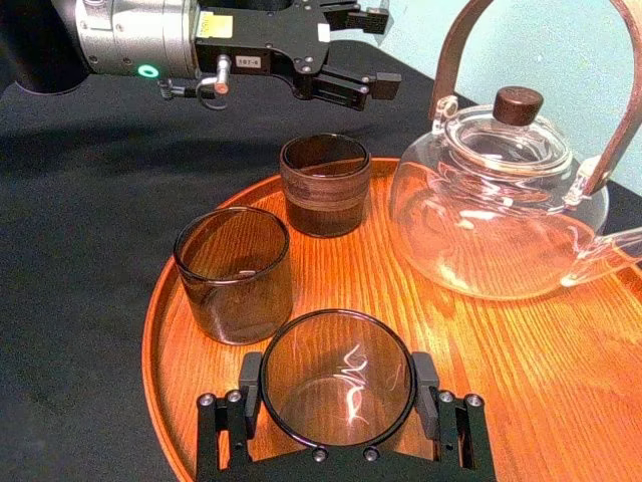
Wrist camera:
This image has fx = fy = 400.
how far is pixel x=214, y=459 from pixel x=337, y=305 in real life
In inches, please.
5.7 in

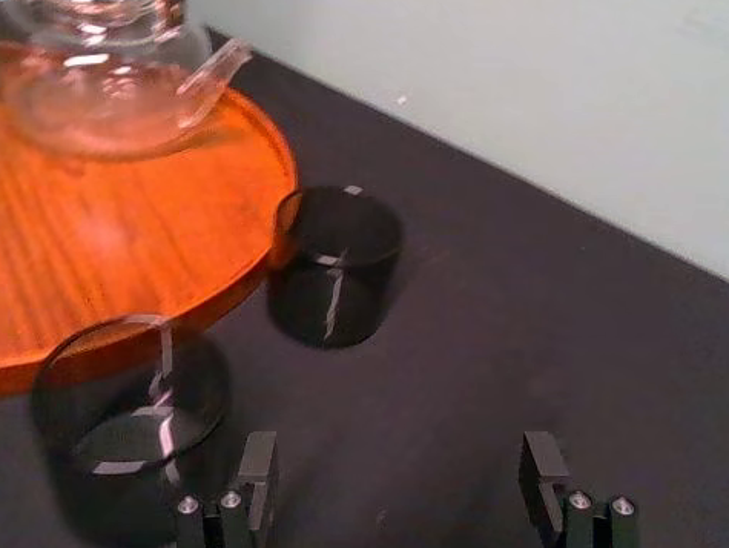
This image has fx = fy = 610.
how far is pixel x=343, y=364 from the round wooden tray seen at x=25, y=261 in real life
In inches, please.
6.8 in

